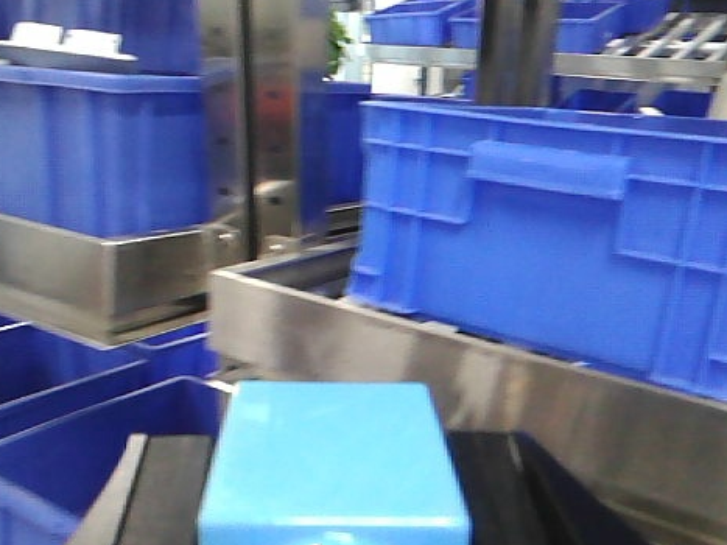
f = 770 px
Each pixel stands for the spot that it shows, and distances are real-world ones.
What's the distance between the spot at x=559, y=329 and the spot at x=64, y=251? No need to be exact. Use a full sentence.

The real-world distance between the spot at x=559, y=329 and the spot at x=64, y=251 is approximately 472 mm.

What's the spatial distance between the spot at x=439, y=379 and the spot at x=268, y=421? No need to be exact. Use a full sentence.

In the real scene, the spot at x=439, y=379 and the spot at x=268, y=421 are separated by 467 mm, point to point.

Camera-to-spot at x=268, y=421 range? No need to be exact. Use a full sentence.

Looking through the camera, the spot at x=268, y=421 is about 108 mm away.

